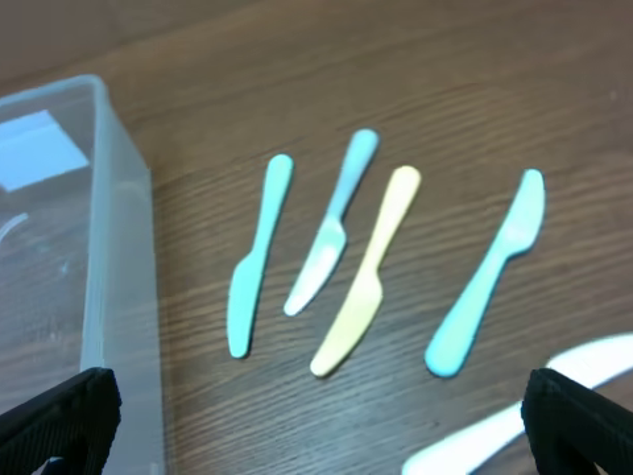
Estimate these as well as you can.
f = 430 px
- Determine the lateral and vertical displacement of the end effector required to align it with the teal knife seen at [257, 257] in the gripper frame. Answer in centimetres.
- 4.4 cm left and 8.0 cm down
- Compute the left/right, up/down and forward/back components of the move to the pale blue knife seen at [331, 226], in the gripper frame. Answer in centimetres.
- 1.2 cm right, 5.9 cm down and 23.0 cm forward
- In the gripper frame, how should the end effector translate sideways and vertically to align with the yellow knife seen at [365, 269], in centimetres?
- 3.6 cm right and 7.8 cm down
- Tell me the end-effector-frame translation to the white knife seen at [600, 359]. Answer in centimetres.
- 16.7 cm right, 9.8 cm down and 12.6 cm forward
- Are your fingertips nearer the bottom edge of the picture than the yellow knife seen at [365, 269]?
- yes
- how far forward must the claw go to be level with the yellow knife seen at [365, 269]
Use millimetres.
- about 197 mm
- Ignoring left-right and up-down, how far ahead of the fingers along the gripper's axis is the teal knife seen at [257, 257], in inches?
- about 8.6 in
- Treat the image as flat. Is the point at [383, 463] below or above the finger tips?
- below
